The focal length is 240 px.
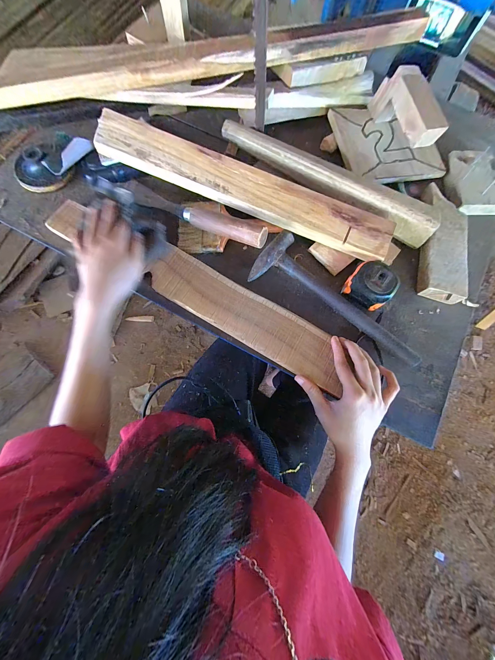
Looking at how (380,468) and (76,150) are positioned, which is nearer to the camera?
(76,150)

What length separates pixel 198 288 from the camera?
1.161 ft

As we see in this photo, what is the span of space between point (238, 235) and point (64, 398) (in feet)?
1.020

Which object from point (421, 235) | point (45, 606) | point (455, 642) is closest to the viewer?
point (45, 606)

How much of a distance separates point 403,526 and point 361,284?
1.163 metres

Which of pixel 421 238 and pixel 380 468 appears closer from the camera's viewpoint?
pixel 421 238

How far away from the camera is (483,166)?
41.5 centimetres

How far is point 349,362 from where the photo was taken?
1.047 ft

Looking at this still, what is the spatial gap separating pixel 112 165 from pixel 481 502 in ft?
5.496

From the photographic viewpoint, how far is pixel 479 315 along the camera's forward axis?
122.7 centimetres

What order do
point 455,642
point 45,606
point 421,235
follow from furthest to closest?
point 455,642 → point 421,235 → point 45,606

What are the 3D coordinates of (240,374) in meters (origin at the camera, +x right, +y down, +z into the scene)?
(-0.017, 0.104, 0.575)

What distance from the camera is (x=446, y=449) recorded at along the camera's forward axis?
106.6 cm

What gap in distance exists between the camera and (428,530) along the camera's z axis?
0.981 meters

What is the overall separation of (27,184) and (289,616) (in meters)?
0.617

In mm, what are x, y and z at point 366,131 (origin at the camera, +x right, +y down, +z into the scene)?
(207, -345, 423)

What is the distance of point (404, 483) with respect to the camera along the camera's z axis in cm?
101.5

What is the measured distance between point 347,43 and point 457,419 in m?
1.377

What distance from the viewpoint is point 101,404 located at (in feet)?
1.114

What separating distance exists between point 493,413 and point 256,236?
1460 millimetres

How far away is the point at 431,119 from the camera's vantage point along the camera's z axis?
13.99 inches

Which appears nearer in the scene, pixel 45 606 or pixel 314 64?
pixel 45 606

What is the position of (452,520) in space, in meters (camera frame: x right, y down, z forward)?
(0.845, 0.787, 1.002)
